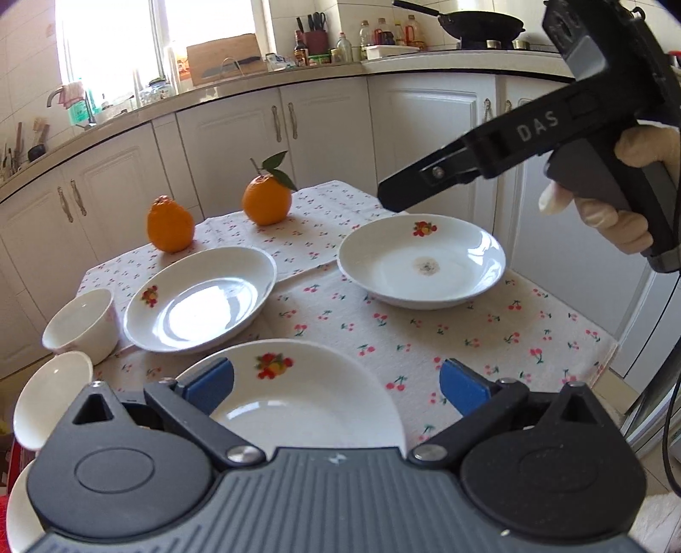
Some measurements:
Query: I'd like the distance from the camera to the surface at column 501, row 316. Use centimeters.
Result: 27.5 cm
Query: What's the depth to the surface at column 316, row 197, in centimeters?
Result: 58.1 cm
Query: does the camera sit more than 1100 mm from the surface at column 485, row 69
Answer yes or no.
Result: no
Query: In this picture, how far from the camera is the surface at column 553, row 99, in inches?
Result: 3.5 in
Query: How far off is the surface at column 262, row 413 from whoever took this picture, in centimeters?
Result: 22.1 cm
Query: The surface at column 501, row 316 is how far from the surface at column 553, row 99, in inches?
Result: 8.8 in
